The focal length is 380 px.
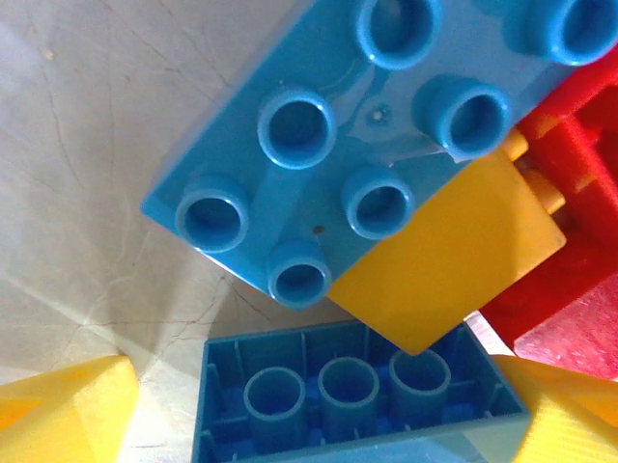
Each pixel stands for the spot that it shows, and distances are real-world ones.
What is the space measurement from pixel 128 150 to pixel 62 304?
0.128 feet

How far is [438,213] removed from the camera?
0.06m

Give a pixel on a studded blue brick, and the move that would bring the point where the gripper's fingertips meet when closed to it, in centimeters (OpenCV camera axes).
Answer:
(328,145), offset (0.2, -4.6, -4.7)

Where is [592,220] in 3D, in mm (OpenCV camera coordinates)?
(52, -2, 67)

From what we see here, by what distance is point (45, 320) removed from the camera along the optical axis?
0.08 m

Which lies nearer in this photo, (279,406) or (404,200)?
(404,200)

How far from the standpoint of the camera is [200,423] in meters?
0.07

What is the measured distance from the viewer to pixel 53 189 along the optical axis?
2.66 inches

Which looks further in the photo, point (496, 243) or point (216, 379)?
point (216, 379)

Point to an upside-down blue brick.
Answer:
(357, 394)

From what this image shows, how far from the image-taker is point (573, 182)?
6.0cm

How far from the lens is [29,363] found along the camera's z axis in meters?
0.09

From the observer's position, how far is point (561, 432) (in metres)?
0.07

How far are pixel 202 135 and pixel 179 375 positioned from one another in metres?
0.07

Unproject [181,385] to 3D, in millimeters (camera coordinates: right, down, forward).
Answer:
(-32, 40, 98)

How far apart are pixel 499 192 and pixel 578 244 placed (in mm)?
32

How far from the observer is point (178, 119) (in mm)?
65
